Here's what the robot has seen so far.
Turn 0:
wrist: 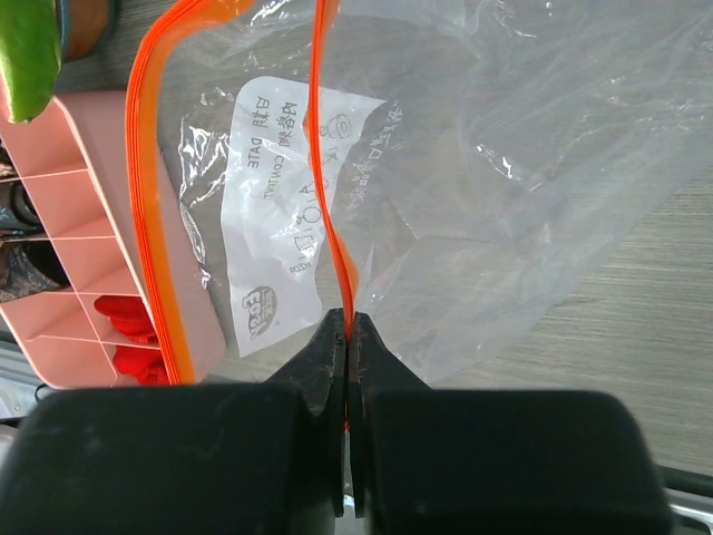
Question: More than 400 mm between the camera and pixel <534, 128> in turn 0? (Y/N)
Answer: N.

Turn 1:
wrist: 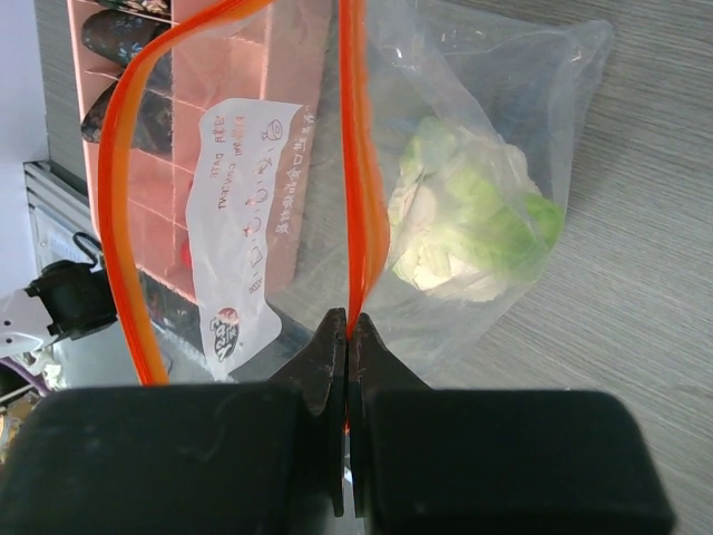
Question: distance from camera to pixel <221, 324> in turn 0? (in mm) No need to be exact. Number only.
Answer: 477

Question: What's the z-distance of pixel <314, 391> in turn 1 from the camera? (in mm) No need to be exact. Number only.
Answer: 78

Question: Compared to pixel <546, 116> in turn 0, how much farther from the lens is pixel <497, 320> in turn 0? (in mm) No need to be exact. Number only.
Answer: 78

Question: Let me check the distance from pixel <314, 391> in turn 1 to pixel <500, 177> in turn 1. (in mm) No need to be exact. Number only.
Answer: 204

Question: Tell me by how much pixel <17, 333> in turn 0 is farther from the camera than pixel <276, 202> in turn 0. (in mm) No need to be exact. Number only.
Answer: 112

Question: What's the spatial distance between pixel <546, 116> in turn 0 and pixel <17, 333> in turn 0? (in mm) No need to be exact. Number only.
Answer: 574

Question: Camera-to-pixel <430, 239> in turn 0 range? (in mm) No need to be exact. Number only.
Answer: 349

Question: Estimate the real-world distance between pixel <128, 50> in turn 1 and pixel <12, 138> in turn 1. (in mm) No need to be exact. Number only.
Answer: 457

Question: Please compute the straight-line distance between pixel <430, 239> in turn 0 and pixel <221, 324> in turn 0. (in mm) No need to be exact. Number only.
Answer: 259

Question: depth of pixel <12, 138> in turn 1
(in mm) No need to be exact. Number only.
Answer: 669

